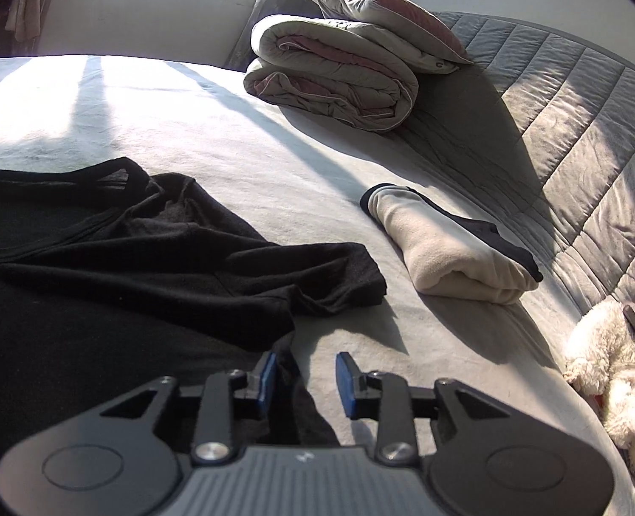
How far is the spot at (393, 382) from where the picture was taken? Measure in inches. Just the number.
Answer: 3.8
How far is the spot at (213, 372) from where the picture was taken? Measure in inches. Just the number.
Answer: 5.9
How far is the spot at (467, 205) from where the picture was taken? Measure in inches. Just the number.
Answer: 24.2
How far is the spot at (88, 129) from where the picture was taken? Measure in inches. Just the number.
Answer: 12.5
How far is the spot at (385, 110) from where the picture was taken? Measure in inches. Just the number.
Answer: 34.8
